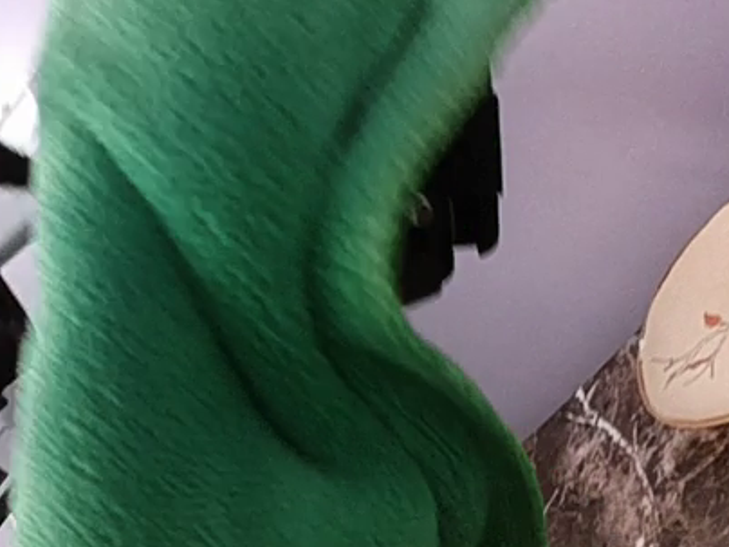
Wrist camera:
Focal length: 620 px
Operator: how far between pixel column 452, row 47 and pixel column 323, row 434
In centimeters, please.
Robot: 5.2 cm
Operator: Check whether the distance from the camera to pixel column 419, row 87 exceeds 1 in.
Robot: yes
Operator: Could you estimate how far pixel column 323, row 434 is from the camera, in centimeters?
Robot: 7.2 cm
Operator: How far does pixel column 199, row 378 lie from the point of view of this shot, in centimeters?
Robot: 6.6 cm
